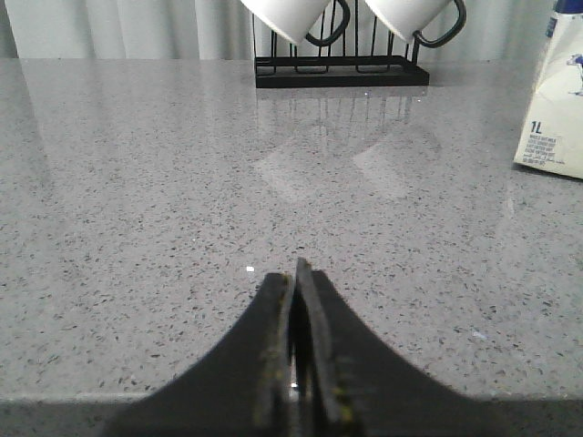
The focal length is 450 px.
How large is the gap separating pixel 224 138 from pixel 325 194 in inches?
5.46

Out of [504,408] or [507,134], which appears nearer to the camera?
[504,408]

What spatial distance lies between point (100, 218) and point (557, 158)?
0.323m

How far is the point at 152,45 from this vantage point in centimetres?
72.1

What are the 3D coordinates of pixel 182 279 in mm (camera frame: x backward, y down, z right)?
(-229, 42, -56)

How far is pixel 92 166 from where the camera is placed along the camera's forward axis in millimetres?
353

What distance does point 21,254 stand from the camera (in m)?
0.249

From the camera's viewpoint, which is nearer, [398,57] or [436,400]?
[436,400]

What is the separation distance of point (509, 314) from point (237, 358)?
175 mm

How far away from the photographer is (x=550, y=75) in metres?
0.313

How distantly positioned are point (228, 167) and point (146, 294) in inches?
6.06

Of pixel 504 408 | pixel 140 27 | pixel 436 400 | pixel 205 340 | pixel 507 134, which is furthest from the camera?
pixel 140 27

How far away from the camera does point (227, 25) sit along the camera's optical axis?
713 mm

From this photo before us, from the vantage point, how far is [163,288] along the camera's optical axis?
22.3cm

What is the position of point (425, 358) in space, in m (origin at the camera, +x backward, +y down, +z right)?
(-0.185, 0.066, 0.055)

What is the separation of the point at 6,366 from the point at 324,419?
0.564ft

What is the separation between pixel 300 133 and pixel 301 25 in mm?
168

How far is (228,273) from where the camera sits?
23.4 centimetres

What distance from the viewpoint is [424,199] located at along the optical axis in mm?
307

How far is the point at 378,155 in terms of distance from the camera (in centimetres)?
37.7

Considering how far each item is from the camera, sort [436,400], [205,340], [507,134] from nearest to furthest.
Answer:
[436,400] → [205,340] → [507,134]

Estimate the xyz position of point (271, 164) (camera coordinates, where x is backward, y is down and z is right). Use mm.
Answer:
(-358, -27, -17)

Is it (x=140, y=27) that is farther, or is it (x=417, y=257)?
(x=140, y=27)
